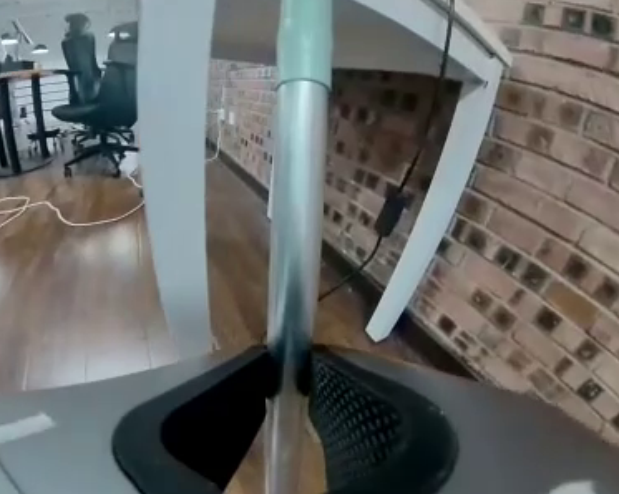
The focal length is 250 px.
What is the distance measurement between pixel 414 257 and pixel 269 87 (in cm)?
108.5

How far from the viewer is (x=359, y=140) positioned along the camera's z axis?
0.728m

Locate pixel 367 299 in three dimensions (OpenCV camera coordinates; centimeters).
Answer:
(19.5, 17.6, 83.2)

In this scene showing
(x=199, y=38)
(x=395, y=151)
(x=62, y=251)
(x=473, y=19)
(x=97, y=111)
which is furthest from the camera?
(x=97, y=111)

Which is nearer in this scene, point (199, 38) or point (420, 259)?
point (199, 38)

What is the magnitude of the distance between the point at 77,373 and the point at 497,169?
1035mm

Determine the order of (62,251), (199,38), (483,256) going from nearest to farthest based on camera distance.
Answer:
(199,38) → (483,256) → (62,251)

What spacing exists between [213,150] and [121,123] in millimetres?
827

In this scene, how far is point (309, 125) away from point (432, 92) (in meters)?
0.601

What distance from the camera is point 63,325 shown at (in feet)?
1.640

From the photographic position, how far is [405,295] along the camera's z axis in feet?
1.992

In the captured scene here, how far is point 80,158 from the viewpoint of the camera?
124.7 centimetres

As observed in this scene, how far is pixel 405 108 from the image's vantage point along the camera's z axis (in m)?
0.572

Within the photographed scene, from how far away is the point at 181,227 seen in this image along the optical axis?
197mm

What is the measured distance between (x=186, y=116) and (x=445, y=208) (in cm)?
48.8

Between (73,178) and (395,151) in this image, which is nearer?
(395,151)

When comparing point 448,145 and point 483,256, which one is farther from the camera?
point 483,256

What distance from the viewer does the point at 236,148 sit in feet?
5.249

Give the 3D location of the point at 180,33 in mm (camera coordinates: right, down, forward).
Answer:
(-82, -138, 116)

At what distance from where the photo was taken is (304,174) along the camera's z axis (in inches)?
3.47

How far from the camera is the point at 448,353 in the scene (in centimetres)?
60.9

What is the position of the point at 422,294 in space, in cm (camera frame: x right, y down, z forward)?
(30.7, 13.1, 65.8)

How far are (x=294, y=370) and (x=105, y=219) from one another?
1263 millimetres
